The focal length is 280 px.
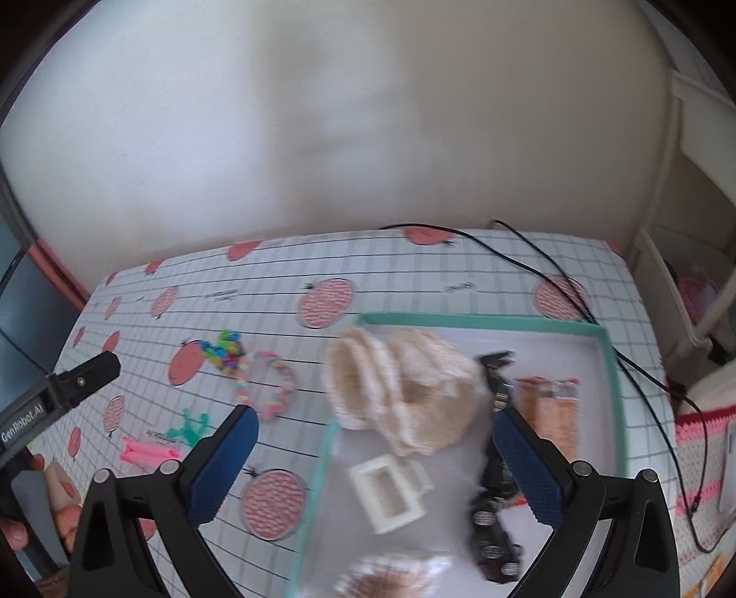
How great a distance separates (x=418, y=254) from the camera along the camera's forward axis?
32.6cm

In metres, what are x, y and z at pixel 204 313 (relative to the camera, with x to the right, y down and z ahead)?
(-0.237, -0.015, 0.349)

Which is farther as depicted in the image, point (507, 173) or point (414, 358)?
point (507, 173)

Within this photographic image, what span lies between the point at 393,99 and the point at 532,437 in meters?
0.372

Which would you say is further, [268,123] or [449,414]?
[268,123]

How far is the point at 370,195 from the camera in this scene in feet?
1.303

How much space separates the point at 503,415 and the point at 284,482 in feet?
0.641

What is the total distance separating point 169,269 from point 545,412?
2.060 ft

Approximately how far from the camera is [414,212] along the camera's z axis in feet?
1.335

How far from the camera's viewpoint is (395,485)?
0.552ft

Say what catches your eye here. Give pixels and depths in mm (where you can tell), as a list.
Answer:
- teal-rimmed tray (612, 373): 172 mm
- pink crocheted cloth (689, 453)
- snack packet (550, 414): 169 mm
- white plastic clip (389, 490): 167 mm
- black cable (543, 272)
- black toy car (495, 548): 123 mm

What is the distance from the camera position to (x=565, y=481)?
0.055m

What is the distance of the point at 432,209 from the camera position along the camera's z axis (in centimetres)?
39.6

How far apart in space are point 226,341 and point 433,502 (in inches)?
9.51

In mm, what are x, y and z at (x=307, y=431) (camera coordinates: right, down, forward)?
(-57, 94, 230)

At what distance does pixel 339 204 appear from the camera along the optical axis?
0.421 meters

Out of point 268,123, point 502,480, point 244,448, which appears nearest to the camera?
point 244,448

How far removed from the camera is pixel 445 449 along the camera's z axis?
0.197 metres
